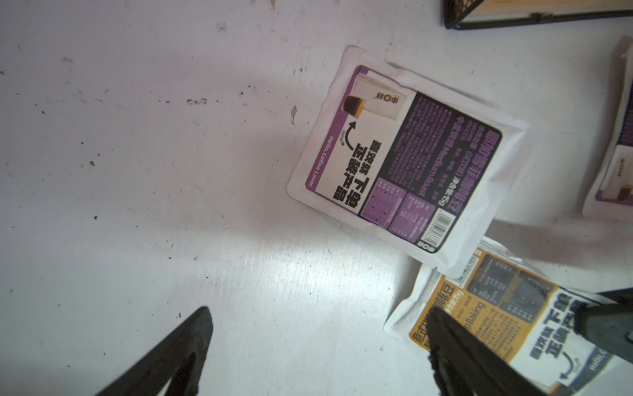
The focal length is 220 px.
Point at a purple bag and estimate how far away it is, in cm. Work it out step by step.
Position in the image: (404, 161)
Edges: (318, 115), (499, 205)
Size in the image = sqrt((499 - 318)**2 + (205 - 115)**2) = 202 px
Physical size ~ 13.9 cm
Distance from the camera = focal length * physical size / size in the image = 220 * 13.9 / 202 = 15.1 cm
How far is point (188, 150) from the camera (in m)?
0.140
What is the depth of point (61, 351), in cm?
14.7
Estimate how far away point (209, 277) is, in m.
0.151
